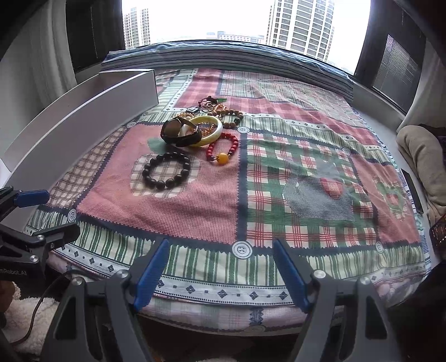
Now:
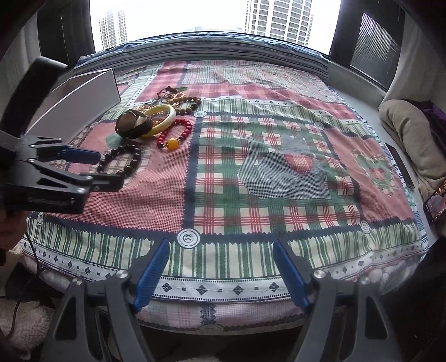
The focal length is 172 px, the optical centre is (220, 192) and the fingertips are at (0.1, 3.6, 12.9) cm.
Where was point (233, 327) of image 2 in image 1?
[273, 328]
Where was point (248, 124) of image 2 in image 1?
[288, 146]
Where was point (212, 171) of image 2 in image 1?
[260, 189]
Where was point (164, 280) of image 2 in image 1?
[220, 287]
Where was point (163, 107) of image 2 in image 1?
[208, 118]
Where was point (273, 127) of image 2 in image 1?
[309, 150]
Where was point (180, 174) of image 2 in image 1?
[232, 189]
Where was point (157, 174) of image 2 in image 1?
[209, 187]
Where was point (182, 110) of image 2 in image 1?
[226, 123]
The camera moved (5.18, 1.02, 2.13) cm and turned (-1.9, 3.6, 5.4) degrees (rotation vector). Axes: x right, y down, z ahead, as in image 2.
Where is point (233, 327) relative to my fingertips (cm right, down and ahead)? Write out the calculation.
Same point in image 1: (273, 328)
Lens distortion: too large to triangulate
Depth by eye ≈ 12.7 cm
Right of the camera ≈ 1.2 cm
Down from the camera ≈ 13.0 cm
Offset = (right, down, depth) - fingertips = (1.2, 13.0, 12.7) - (0.1, 3.6, 12.9) = (1.1, 9.4, -0.2) cm
Between the fingers? no
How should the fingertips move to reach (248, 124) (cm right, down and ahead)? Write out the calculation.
Same point in image 1: (288, 146)
Lens distortion: too large to triangulate
Depth by eye ≈ 27.9 cm
Right of the camera ≈ 5.0 cm
Down from the camera ≈ -11.9 cm
Offset = (right, down, depth) - fingertips = (5.0, -11.9, 27.9) - (0.1, 3.6, 12.9) = (4.9, -15.5, 15.0) cm
Between the fingers? no
